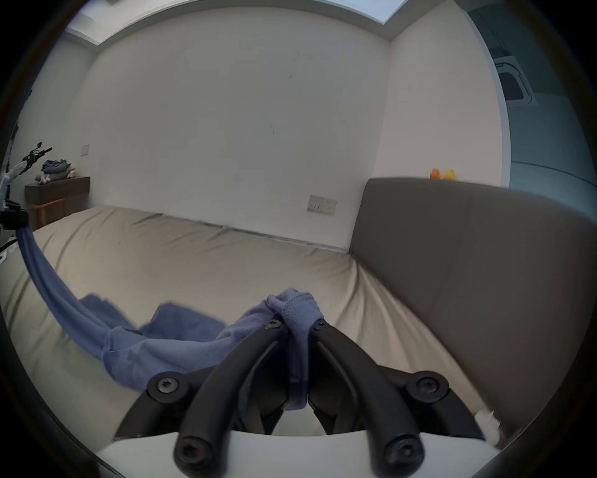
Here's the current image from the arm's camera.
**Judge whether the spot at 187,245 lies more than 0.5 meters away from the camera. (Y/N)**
Y.

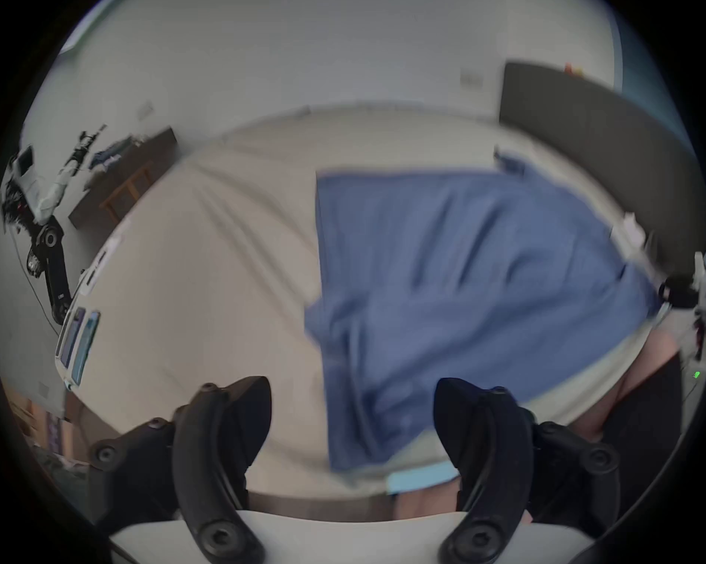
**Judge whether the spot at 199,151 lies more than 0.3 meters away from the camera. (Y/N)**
Y.

